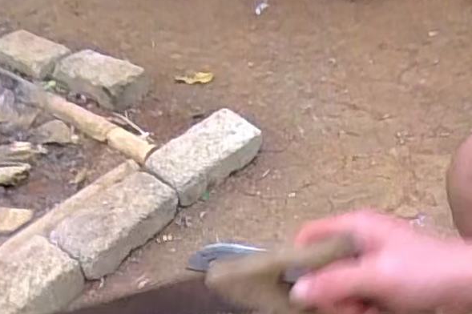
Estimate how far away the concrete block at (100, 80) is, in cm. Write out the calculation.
Endpoints: (61, 58), (142, 97)
True size ≈ 19.9 cm
Size in the image = sqrt((142 - 61)^2 + (97 - 58)^2) = 90 px
Focal length ≈ 580 px
Depth = focal length * true size / size in the image = 580 * 19.9 / 90 = 128.2 cm
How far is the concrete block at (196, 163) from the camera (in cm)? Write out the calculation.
Endpoints: (164, 183), (250, 122)
True size ≈ 19.8 cm
Size in the image = sqrt((250 - 164)^2 + (183 - 122)^2) = 105 px
Depth = focal length * true size / size in the image = 580 * 19.8 / 105 = 109.4 cm
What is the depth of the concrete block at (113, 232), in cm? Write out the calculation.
Endpoints: (73, 258), (163, 182)
True size ≈ 20.1 cm
Size in the image = sqrt((163 - 73)^2 + (258 - 182)^2) = 118 px
Depth = focal length * true size / size in the image = 580 * 20.1 / 118 = 98.8 cm
